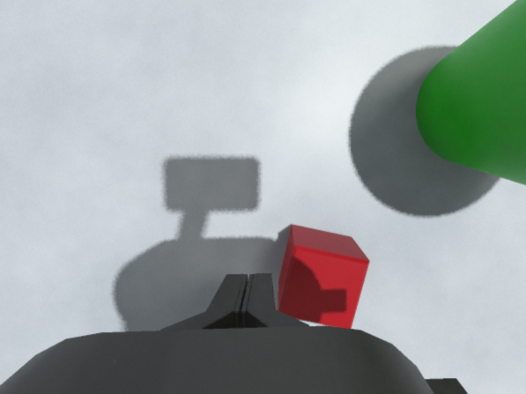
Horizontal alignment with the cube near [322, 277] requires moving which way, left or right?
Relative to the end effector, the cube near [322, 277] falls on the right.
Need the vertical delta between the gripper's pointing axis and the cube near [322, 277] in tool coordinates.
Seen from the wrist camera, the cube near [322, 277] sits off the gripper axis vertically, at 3 mm up.
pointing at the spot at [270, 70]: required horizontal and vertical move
In the plane perpendicular to the gripper's axis, the tool must move to align with the spot at [270, 70] by 9 mm right and 104 mm up.
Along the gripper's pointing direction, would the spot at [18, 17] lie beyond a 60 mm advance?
nope
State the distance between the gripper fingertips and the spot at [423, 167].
The gap between the jaw tips and the spot at [423, 167] is about 116 mm.
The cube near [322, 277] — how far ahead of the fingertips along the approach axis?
The forward offset of the cube near [322, 277] from the gripper's fingertips along the approach axis is 6 mm.
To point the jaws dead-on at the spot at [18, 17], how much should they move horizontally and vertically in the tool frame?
Lining the jaws up with the spot at [18, 17] requires a translation of 125 mm left and 131 mm up.
